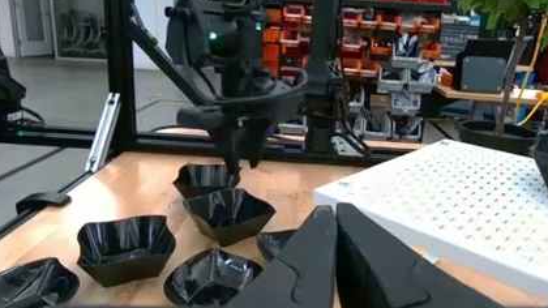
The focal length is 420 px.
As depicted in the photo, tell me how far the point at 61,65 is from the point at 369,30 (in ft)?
12.914

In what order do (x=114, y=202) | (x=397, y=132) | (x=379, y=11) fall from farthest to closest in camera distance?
(x=397, y=132) → (x=379, y=11) → (x=114, y=202)

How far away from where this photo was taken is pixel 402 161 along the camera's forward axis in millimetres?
367

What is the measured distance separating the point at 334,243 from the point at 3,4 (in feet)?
18.516

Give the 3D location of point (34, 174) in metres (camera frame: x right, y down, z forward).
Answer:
(-1.713, 0.144, 3.046)

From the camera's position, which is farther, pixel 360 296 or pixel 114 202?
pixel 114 202

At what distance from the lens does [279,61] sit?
2.506 metres

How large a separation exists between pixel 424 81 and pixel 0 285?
2223 mm

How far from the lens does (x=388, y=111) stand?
2.445 metres

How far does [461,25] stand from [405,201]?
7.905 feet

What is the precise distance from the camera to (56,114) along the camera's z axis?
3.120m

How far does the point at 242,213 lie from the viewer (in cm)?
52.6

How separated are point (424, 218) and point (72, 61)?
209.67 inches

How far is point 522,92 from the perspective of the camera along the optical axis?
82.05 inches

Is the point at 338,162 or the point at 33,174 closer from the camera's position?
the point at 338,162

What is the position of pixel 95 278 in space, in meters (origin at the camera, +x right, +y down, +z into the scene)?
(-0.165, 0.116, 0.396)

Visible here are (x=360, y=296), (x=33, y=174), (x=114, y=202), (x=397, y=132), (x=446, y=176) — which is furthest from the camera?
(x=33, y=174)

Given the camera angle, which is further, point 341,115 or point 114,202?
point 341,115

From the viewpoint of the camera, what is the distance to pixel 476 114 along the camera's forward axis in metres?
2.356

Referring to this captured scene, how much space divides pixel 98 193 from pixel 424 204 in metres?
0.488

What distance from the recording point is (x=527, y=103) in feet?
7.377

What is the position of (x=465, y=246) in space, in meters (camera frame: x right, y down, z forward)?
(0.105, 0.051, 0.227)

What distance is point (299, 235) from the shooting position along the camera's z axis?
8.4 cm
